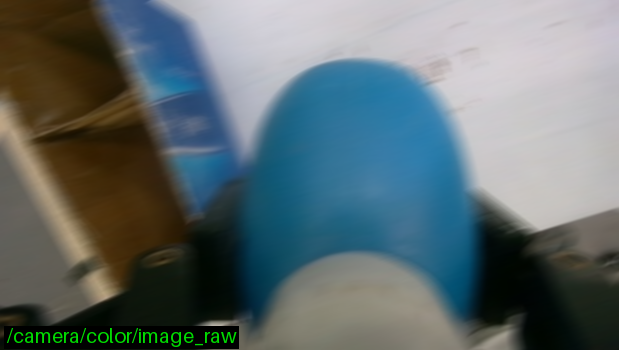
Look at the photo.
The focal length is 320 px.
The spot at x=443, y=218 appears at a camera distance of 73 mm.
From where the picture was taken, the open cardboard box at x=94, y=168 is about 286 mm away.
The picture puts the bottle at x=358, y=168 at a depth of 72 mm.
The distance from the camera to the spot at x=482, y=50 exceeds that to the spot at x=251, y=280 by 286 mm.
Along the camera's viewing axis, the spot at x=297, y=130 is 79 mm out.
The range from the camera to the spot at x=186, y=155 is 257 mm.
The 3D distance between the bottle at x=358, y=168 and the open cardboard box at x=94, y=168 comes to 298 mm.
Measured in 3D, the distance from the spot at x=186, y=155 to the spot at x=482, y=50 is 341 mm.
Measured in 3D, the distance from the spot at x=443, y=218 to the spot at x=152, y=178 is 346 mm.
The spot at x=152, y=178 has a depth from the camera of 351 mm.
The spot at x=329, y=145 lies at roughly 75 mm from the camera.
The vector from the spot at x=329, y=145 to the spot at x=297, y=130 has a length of 10 mm.
